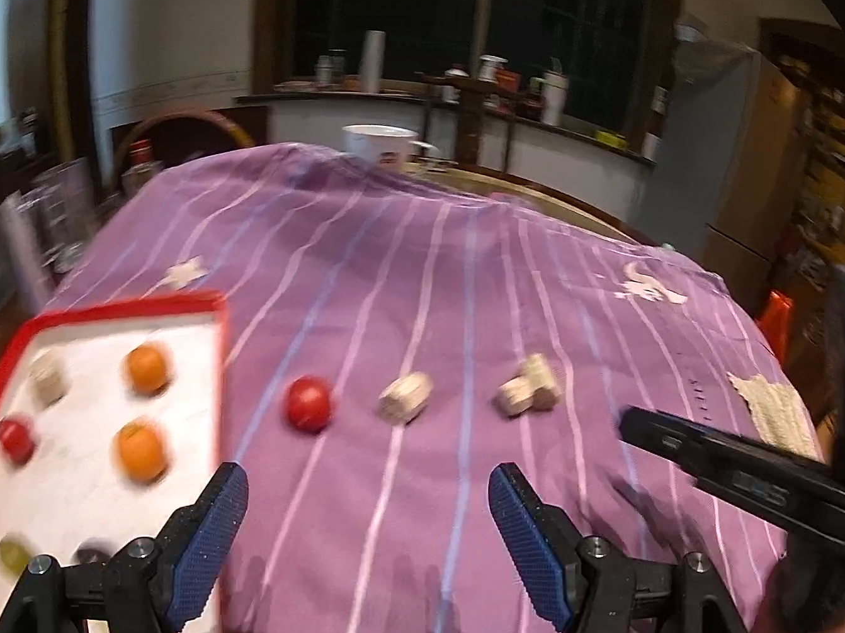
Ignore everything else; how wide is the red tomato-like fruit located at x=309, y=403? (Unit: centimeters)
Around 3.0 centimeters.

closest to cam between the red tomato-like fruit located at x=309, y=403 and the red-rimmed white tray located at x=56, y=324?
The red tomato-like fruit.

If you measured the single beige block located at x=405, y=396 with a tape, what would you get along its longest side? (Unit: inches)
Around 1.5 inches.

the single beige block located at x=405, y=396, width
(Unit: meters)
Around 0.025 meters.

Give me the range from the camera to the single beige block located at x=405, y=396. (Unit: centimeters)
Around 23.3 centimeters.

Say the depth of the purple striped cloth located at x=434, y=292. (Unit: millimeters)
Around 353 millimeters.

